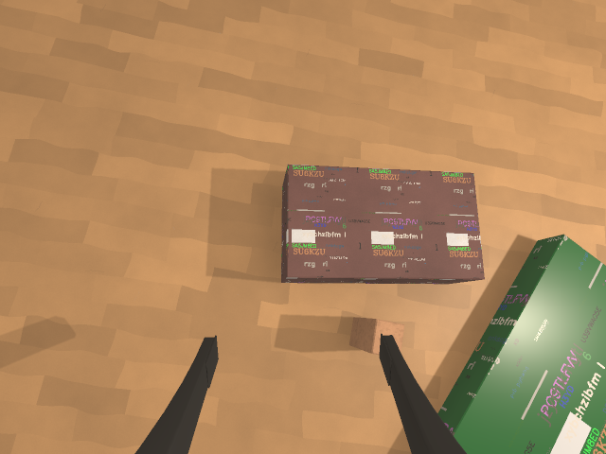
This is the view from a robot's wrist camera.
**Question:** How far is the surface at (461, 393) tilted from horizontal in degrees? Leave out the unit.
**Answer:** 90

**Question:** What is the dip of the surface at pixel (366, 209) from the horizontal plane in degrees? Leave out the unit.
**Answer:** 0

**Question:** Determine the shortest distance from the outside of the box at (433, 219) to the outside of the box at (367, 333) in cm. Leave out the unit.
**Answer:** 3.0

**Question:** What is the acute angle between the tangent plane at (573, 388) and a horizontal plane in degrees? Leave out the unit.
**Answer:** 0

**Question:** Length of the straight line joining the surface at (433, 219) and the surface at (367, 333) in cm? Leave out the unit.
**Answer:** 10.4

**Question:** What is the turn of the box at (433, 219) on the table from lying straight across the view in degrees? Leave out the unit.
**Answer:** 0

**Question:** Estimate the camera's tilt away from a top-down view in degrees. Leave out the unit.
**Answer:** 14

